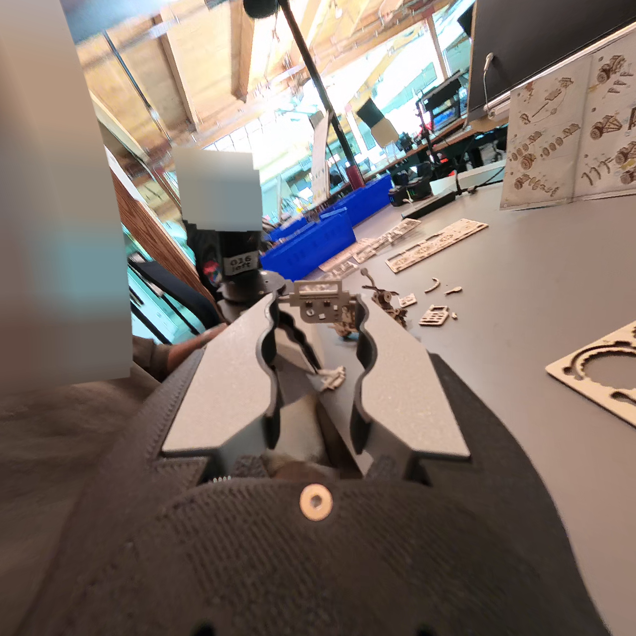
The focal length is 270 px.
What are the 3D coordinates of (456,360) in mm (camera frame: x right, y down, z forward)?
(127, 39, 244)

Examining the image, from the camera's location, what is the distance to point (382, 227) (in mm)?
821

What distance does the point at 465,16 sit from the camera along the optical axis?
1.458 m

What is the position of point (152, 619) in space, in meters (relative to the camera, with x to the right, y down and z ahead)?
(-0.023, 0.042, 0.038)

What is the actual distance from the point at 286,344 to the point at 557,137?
1.494 ft

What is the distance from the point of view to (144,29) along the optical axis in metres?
3.138

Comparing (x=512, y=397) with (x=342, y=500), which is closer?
(x=342, y=500)

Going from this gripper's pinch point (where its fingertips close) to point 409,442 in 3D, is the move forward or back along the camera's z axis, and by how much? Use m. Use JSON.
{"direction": "back", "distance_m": 0.089}

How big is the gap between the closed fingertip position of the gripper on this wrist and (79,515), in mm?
123

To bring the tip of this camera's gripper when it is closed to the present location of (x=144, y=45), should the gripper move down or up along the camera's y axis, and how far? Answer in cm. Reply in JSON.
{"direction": "up", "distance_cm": 340.5}

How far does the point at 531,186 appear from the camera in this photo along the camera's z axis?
0.395m

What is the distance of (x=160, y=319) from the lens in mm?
4469

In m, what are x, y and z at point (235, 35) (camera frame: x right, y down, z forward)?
(-1.262, -4.331, 4.092)

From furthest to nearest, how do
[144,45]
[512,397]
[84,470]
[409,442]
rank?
[144,45]
[84,470]
[512,397]
[409,442]

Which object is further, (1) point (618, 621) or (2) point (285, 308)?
(2) point (285, 308)

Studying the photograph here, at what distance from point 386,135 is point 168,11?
2.684m

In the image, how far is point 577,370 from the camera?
0.585 feet

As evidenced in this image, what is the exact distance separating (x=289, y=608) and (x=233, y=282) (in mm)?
298

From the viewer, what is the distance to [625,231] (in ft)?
0.871

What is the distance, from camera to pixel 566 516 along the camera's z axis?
129 millimetres

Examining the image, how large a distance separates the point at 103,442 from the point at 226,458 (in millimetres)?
255

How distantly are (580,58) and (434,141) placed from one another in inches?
95.13

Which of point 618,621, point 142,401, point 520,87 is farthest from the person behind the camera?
point 520,87

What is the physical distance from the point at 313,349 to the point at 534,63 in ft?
1.733

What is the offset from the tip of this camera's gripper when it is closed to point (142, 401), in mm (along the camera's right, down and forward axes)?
(-203, 111, 155)

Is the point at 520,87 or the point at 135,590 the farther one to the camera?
the point at 520,87

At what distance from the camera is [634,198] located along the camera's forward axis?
0.990 ft
